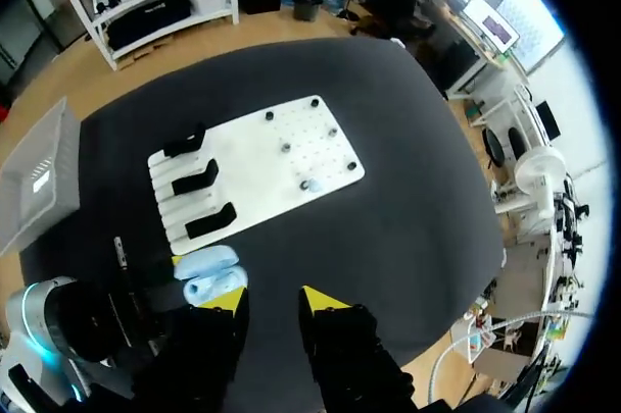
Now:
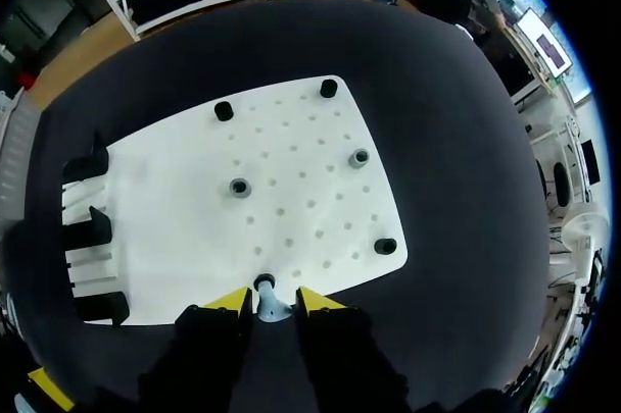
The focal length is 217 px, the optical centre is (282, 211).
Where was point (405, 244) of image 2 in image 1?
[362, 165]
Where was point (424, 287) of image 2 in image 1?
[378, 188]
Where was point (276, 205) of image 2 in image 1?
[302, 154]
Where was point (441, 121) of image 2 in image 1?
[374, 110]
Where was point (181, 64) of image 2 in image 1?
[229, 90]
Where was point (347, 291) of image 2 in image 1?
[339, 189]
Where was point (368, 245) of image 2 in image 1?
[344, 167]
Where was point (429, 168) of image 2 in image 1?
[368, 134]
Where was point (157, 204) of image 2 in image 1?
[242, 160]
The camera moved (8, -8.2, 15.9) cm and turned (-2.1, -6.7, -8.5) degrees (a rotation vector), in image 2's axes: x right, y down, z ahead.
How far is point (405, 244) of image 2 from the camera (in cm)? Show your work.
Same point in image 1: (362, 165)
Lens distortion: too large to triangulate
Estimated depth ≈ 13.5 cm
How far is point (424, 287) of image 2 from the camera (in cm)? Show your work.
Same point in image 1: (378, 188)
Lens distortion: too large to triangulate
Estimated depth ≈ 13.6 cm
